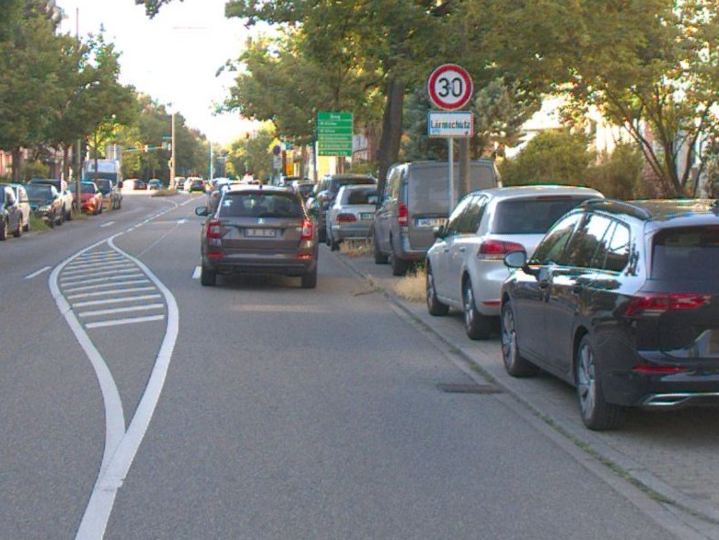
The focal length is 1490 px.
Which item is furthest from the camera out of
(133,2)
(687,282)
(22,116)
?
(22,116)

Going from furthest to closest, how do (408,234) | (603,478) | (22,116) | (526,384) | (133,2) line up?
1. (22,116)
2. (133,2)
3. (408,234)
4. (526,384)
5. (603,478)

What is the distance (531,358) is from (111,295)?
847 cm

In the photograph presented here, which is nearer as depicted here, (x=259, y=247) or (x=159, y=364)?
(x=159, y=364)

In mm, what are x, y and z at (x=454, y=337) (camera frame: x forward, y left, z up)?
(15347, -960, -655)

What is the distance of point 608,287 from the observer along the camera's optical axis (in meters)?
9.67

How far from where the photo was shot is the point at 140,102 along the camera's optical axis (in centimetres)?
7599

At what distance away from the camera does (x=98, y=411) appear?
9941mm

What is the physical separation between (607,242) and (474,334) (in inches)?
211

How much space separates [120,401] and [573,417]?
317cm

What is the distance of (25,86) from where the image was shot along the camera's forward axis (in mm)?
49055

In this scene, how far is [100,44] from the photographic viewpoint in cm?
6082

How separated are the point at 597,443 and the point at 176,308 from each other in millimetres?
9251

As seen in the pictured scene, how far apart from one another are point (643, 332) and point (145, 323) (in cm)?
768

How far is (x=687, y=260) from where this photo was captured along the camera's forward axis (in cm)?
943

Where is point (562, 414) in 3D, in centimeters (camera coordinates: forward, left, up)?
(1067, -143, -96)

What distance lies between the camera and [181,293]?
20101 millimetres

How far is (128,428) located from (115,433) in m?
0.15

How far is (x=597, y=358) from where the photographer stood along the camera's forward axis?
33.3 ft

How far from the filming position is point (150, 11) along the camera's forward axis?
99.0 ft

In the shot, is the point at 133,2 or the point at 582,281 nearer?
the point at 582,281

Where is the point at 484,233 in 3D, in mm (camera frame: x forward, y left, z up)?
(15241, -1269, 357)

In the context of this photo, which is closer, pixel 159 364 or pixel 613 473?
pixel 613 473
